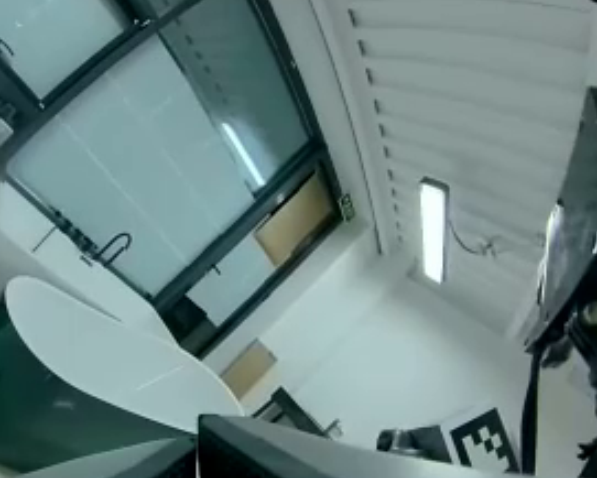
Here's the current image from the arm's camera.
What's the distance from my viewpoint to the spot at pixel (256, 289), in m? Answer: 3.267 m
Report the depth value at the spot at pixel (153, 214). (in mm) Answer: 2165 mm
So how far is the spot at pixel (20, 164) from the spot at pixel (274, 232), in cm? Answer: 214.1 cm
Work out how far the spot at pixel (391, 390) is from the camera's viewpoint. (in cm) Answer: 319.0 cm
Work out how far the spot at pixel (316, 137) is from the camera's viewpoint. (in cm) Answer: 299.1 cm
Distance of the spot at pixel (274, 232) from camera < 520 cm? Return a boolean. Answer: True
